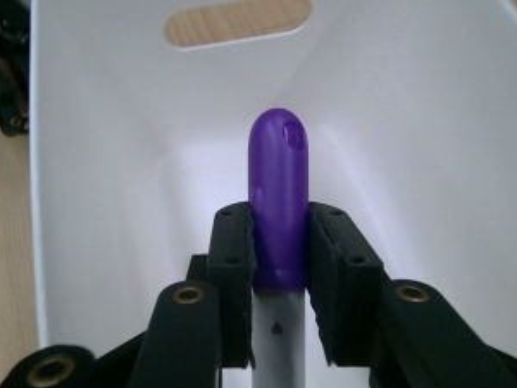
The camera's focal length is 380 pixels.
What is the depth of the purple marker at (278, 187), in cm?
10.3
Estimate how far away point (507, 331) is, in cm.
19.1
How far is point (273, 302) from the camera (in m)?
0.09
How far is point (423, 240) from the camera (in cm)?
23.4
